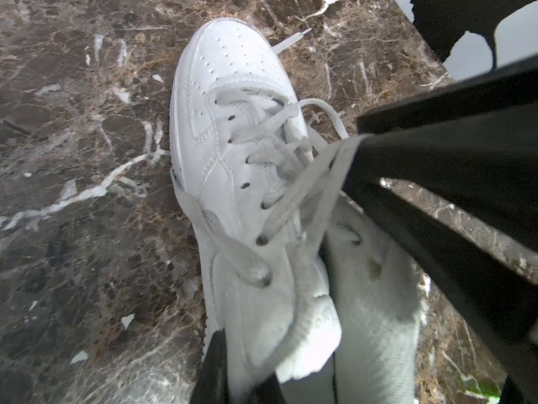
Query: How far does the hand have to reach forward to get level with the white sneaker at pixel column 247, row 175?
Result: 3.6 centimetres
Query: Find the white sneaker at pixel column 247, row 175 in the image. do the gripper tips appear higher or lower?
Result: lower
